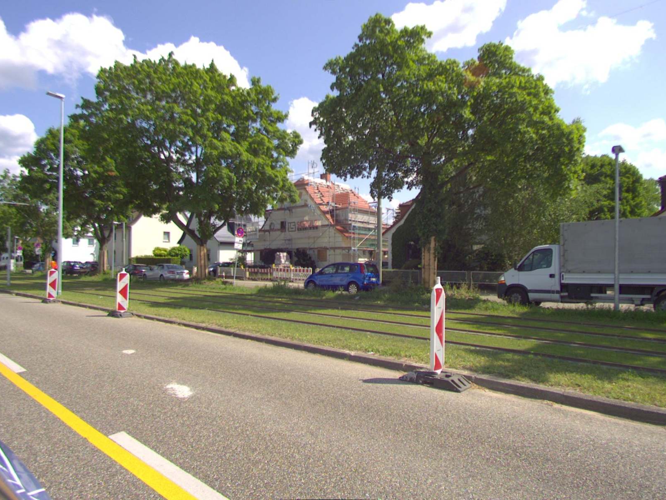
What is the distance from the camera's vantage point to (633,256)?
12061 millimetres

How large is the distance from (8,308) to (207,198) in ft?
39.0

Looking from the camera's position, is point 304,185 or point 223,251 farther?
point 223,251

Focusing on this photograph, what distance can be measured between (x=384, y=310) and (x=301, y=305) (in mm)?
3211

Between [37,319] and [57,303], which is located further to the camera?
[57,303]

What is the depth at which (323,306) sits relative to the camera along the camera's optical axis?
14.7 m

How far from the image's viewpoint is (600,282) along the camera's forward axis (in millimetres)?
12551

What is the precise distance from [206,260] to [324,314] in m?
17.4

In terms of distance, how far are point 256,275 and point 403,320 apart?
31527 mm

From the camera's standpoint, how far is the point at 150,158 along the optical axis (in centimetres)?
2504

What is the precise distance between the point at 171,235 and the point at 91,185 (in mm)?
28667

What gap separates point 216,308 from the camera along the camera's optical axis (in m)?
13.7

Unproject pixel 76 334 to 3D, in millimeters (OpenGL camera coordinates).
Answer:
(-5160, -1649, -8342)

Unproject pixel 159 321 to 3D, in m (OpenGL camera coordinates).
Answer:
(-4.36, -1.74, -10.41)

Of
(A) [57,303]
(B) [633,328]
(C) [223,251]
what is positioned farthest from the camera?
(C) [223,251]

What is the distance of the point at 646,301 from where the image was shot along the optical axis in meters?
12.1

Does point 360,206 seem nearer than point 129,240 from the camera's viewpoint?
Yes

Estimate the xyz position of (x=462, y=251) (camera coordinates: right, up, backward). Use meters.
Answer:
(7.80, -0.07, -25.11)

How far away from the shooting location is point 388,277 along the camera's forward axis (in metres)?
27.1

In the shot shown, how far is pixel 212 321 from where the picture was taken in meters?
10.2

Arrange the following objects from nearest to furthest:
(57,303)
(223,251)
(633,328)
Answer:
(633,328) < (57,303) < (223,251)

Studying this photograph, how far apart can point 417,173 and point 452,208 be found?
4.13m

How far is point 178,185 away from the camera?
28939mm
